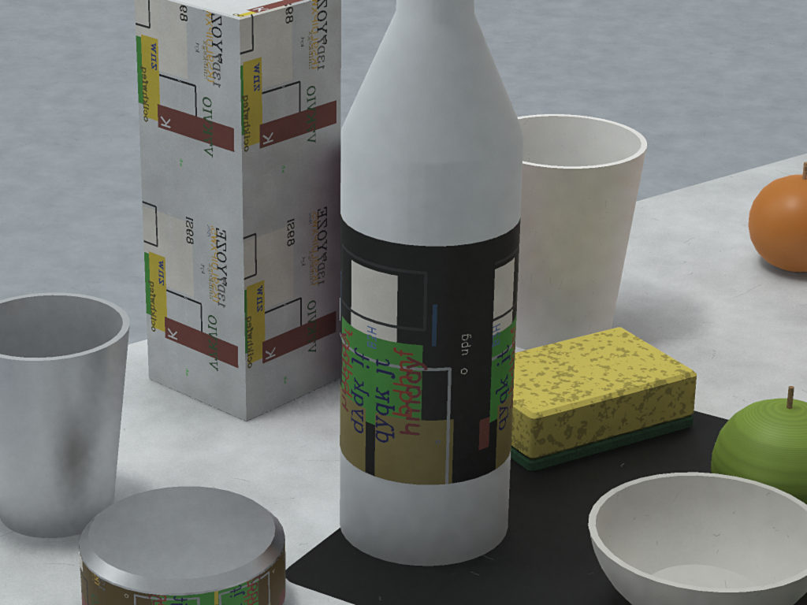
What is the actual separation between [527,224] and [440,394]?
223 millimetres

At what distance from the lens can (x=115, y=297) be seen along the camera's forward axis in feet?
11.535

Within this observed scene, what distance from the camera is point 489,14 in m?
5.209

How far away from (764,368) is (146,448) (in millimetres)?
330

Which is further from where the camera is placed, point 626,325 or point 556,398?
point 626,325

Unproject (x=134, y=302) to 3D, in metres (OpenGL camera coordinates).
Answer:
(-0.458, -0.001, -3.495)

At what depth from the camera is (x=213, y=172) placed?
0.979 meters

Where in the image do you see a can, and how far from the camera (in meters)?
[184,551], 0.834 meters

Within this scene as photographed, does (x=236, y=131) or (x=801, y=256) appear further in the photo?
(x=801, y=256)

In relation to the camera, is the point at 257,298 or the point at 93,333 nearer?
the point at 93,333

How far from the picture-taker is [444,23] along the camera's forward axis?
820 mm

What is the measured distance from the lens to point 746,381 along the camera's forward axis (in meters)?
1.070

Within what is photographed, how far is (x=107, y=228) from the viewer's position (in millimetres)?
3812

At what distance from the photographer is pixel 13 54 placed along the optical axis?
482.2 centimetres

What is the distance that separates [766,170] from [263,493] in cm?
54.9

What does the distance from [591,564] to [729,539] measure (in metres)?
0.061

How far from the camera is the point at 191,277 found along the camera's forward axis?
1013 mm

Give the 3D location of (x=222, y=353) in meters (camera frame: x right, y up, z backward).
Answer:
(-0.089, -0.025, -1.014)
